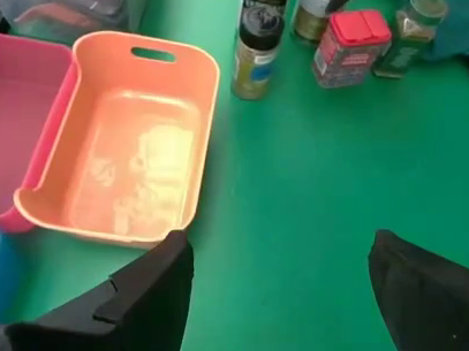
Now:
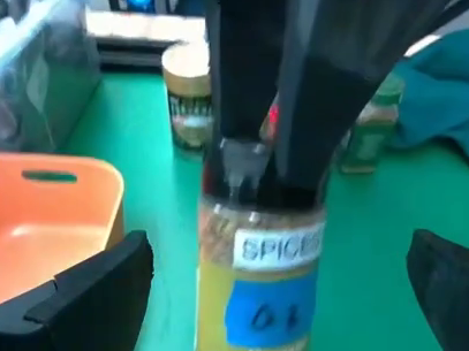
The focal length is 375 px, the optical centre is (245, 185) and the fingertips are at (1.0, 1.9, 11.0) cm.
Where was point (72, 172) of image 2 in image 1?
[171, 53]
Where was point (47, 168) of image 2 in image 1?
[152, 47]
